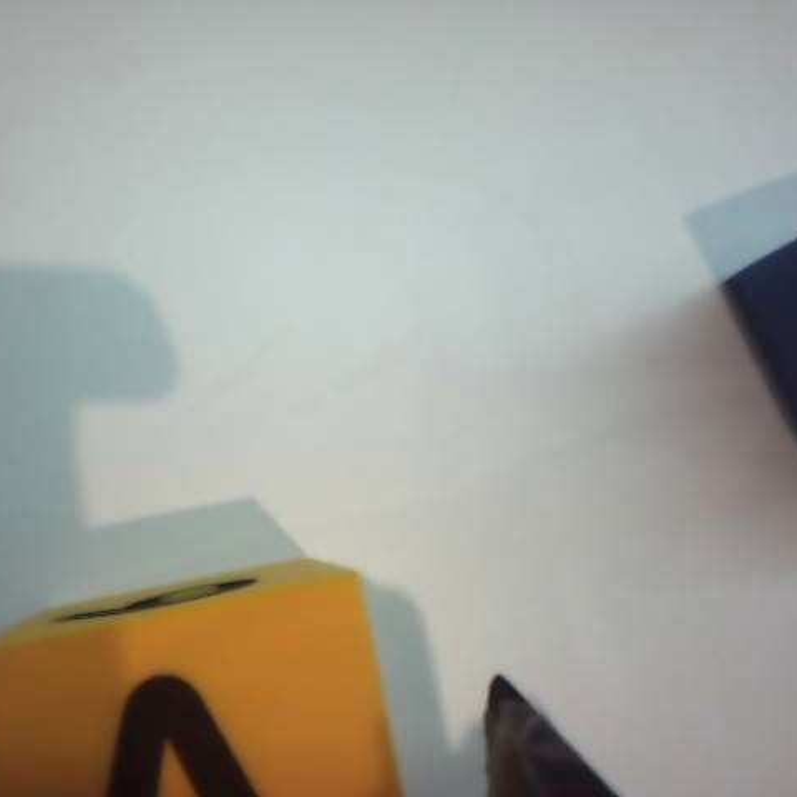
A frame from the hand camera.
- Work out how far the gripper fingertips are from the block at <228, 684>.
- 0.3 cm
